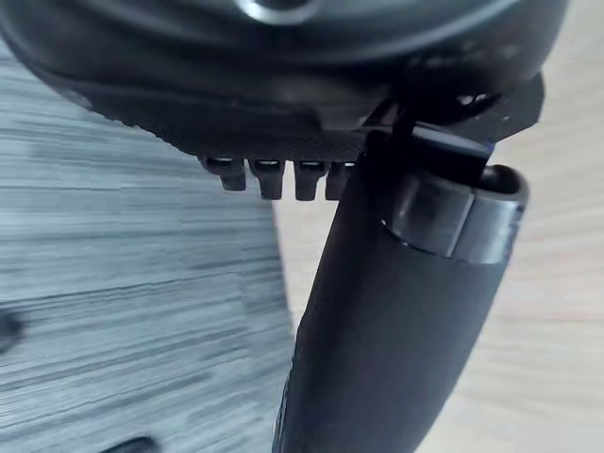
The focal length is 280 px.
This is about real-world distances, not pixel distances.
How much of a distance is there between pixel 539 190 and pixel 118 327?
25.51 inches

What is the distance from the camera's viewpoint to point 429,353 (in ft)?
0.162

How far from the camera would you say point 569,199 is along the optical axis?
0.241 meters

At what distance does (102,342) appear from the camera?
0.498m

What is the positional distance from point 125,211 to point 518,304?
2.105ft

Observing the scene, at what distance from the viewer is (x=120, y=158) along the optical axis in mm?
565

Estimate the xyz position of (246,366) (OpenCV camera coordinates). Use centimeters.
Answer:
(-14.8, 28.2, 63.5)

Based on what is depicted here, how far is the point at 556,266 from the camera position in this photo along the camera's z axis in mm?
252

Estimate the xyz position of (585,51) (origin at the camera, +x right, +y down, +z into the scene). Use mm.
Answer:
(222, -154, 222)

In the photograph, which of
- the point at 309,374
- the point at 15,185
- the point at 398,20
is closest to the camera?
the point at 398,20

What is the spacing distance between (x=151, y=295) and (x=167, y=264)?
6.7 centimetres

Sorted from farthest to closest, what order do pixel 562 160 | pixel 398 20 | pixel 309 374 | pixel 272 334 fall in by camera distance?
1. pixel 272 334
2. pixel 562 160
3. pixel 309 374
4. pixel 398 20

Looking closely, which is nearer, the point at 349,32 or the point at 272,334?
the point at 349,32

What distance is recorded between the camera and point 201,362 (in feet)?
1.912

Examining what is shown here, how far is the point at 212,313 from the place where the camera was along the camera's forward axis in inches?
24.15

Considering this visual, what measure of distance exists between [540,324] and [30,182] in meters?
0.749

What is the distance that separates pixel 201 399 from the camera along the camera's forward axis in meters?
0.570

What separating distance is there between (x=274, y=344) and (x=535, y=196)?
59.4 cm

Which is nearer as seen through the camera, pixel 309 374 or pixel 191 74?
pixel 191 74

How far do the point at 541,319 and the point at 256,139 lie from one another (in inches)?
12.50

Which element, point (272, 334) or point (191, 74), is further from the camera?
point (272, 334)

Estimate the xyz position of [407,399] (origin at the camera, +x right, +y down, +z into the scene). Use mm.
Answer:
(18, 30, 53)

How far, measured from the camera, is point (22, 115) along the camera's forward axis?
0.486 m
